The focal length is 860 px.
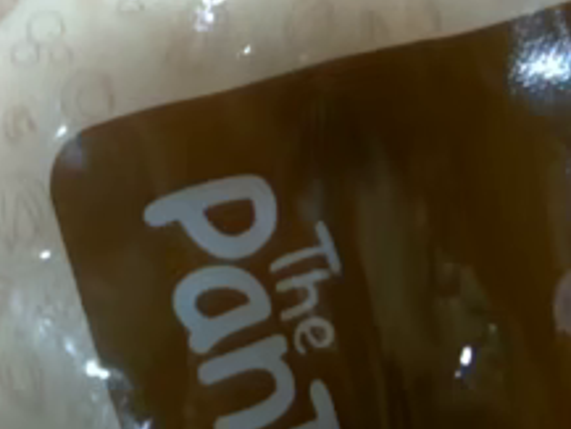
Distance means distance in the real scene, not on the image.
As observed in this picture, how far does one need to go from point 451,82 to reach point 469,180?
1.1cm

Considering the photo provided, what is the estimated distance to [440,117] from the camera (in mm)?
97

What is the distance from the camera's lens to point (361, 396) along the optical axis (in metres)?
0.087

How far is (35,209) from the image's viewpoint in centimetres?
8.6

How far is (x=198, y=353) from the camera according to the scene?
83mm

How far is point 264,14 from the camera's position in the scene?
0.090m

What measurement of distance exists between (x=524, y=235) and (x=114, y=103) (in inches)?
1.88

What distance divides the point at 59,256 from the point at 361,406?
34mm

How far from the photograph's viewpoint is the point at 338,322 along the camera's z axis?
8.7cm

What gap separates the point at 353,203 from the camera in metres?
0.091

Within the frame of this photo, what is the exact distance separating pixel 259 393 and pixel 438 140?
0.113ft

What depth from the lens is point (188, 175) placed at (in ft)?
0.280

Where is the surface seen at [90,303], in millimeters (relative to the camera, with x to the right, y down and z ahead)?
(-20, 9, 85)

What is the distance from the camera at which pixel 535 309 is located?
0.322 feet

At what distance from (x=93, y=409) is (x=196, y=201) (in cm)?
2.3

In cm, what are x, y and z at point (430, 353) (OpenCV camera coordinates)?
(1.5, 1.5, 9.2)

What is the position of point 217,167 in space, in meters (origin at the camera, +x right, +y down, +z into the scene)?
(-0.007, -0.005, 0.086)
